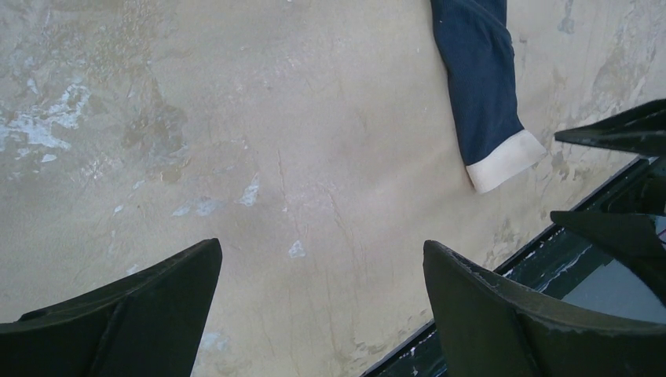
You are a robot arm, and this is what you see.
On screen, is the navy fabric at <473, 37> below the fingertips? Nope
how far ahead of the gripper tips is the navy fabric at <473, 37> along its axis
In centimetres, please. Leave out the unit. 25.1
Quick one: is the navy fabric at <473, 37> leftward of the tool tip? Nope
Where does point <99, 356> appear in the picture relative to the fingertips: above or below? Below
